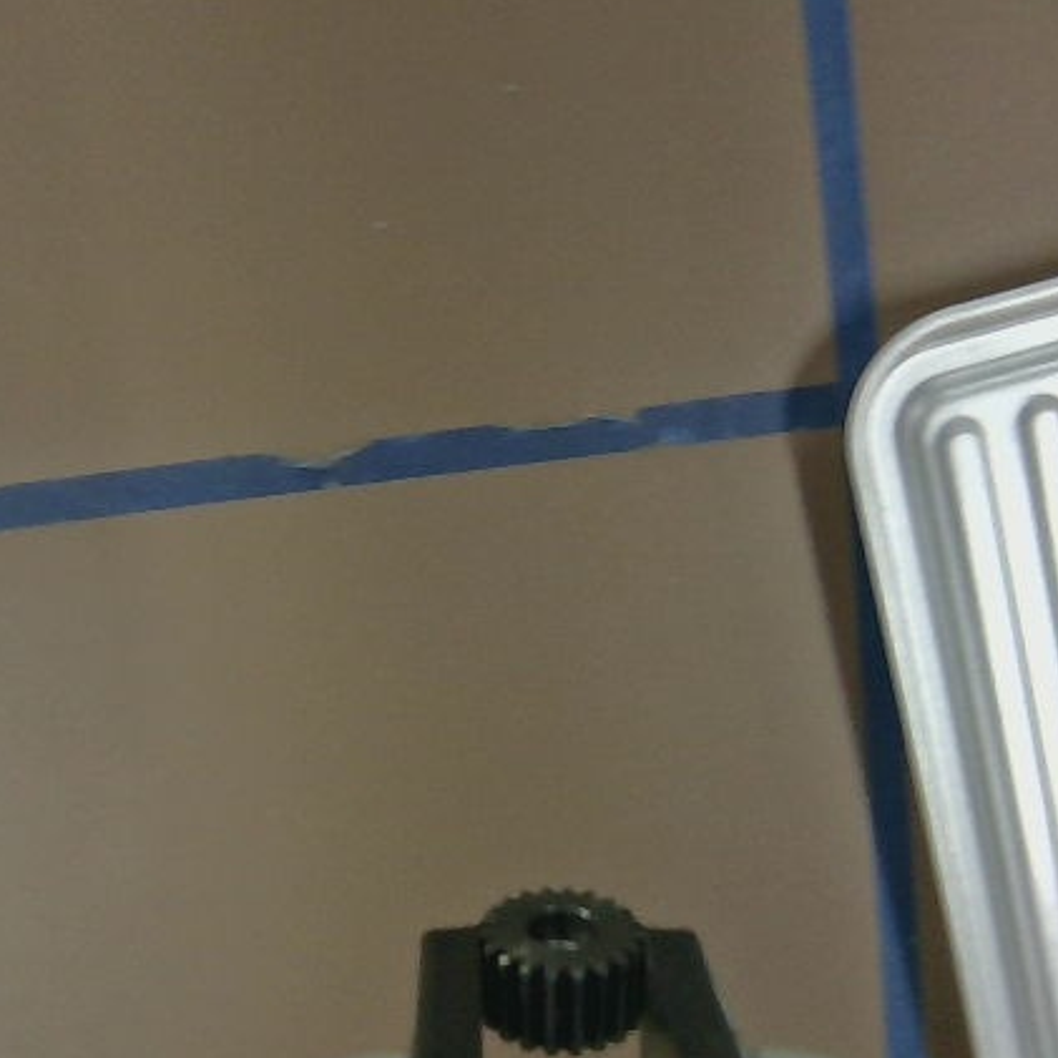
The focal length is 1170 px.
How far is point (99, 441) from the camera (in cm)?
26.3
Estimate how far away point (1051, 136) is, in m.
0.259
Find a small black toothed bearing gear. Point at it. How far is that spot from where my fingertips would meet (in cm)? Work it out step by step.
Where the fingertips would meet: at (558, 1003), depth ≈ 16.0 cm
Small black toothed bearing gear: at (559, 948), depth ≈ 14.6 cm
Ahead = object depth - fingertip depth = 14.6 - 16.0 = -1.4 cm
Right of the fingertips ≈ -0.1 cm
Down from the fingertips ≈ -1.2 cm
Total distance = sqrt(ahead^2 + right^2 + down^2) = sqrt((-1.4)^2 + (-0.1)^2 + (-1.2)^2) = 1.8 cm
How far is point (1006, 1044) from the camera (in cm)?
29.9
